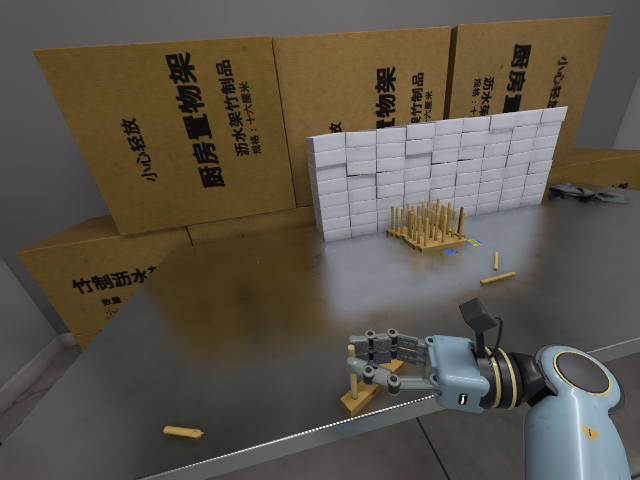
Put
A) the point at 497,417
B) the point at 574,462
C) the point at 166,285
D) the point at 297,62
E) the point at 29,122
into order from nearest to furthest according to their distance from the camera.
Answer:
the point at 574,462, the point at 166,285, the point at 297,62, the point at 497,417, the point at 29,122

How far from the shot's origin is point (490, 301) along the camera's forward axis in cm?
53.0

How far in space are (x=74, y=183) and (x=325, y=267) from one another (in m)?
1.502

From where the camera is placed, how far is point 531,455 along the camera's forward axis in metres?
0.222

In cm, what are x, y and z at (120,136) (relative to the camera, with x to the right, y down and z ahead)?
(-68.4, -35.5, 82.8)

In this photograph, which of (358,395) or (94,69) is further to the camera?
(94,69)

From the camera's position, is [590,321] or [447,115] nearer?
[590,321]

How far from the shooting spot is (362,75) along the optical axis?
0.911m

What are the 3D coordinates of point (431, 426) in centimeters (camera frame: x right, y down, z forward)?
(45.4, 76.0, 98.4)

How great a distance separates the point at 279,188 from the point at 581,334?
36.66 inches

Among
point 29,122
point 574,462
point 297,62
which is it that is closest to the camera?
point 574,462

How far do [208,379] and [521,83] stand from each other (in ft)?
4.975

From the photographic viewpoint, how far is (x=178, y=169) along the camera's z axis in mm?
900

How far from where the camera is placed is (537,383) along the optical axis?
9.66 inches

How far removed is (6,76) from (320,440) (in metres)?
1.906

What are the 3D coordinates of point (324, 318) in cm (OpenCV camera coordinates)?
(1.0, 17.4, 53.7)

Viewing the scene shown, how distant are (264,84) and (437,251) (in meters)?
0.815

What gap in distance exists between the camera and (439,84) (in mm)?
976

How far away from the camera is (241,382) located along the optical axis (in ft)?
1.366

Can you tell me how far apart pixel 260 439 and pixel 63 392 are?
0.393m

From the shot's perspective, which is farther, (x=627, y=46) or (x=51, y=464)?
(x=627, y=46)

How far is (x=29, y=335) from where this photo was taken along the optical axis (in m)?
1.439

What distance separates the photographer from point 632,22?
1542 mm
